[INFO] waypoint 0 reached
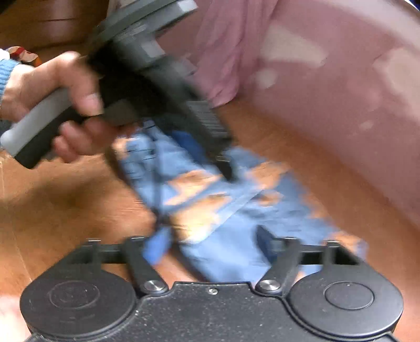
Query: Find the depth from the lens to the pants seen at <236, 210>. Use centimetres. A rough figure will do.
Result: 24 cm
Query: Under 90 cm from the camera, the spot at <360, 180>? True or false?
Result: true
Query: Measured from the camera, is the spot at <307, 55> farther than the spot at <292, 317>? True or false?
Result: true
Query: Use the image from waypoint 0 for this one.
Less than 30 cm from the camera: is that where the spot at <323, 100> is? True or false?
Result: false
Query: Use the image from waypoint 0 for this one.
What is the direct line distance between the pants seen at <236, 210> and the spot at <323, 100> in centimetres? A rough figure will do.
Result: 46 cm
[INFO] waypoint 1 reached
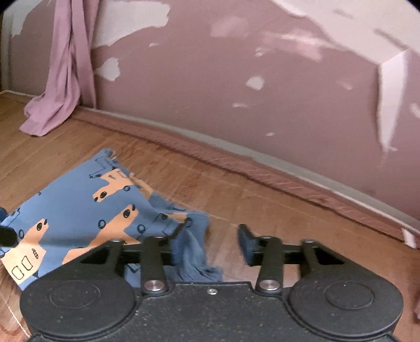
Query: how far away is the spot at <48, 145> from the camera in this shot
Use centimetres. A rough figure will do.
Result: 28 cm
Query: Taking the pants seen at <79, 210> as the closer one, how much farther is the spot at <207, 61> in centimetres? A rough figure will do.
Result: 15 cm
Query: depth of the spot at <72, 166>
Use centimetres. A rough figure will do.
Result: 25 cm
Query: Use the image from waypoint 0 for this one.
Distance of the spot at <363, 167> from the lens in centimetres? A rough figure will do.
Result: 47 cm
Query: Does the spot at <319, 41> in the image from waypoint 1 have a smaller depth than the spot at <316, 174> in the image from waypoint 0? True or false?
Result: true
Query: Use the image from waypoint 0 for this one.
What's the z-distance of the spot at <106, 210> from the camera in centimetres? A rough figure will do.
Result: 20 cm
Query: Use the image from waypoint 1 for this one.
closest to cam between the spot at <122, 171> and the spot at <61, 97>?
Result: the spot at <122, 171>
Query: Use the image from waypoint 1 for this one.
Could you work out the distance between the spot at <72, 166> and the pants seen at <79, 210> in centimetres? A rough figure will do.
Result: 14 cm
